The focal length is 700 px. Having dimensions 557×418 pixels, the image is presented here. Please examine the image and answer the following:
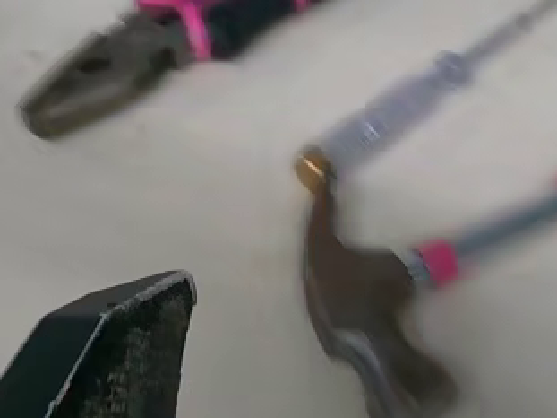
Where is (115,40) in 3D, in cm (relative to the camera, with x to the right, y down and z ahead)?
(-5.3, -5.5, 24.1)

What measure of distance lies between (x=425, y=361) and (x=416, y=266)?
0.097 ft

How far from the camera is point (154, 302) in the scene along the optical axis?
8.9 cm

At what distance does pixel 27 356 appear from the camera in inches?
2.76

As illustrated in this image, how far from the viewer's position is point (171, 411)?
0.301 feet

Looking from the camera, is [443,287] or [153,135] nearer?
[443,287]

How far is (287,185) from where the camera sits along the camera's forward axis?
208 mm

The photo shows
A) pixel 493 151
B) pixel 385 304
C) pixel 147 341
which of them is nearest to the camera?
pixel 147 341

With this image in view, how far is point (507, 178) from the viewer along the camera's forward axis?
196mm

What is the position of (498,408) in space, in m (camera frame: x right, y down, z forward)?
(0.048, 0.044, 0.147)

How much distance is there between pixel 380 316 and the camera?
0.160 metres

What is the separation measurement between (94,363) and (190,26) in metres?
0.191

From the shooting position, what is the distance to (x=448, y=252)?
17.8 centimetres

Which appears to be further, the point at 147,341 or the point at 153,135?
the point at 153,135

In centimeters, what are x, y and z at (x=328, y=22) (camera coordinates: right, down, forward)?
(1.8, -6.7, 25.4)

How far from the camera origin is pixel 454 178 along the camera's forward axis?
198 millimetres

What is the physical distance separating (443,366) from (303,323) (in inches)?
1.43

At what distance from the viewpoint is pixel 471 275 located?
17.4cm

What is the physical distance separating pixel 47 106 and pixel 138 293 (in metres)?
0.154

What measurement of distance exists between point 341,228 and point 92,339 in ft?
0.413

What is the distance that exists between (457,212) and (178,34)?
11.5 centimetres

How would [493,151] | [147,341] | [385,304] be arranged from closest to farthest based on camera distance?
[147,341] → [385,304] → [493,151]

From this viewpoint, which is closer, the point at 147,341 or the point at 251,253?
the point at 147,341
